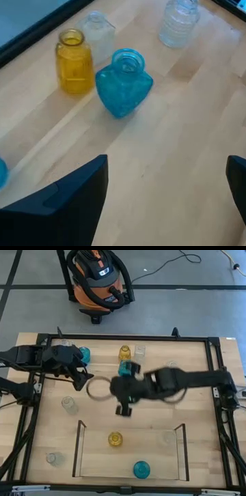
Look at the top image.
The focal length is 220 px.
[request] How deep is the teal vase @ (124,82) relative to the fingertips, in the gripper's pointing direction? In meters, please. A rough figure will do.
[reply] 0.22 m
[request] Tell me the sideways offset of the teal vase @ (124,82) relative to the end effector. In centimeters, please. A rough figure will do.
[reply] 4 cm to the left
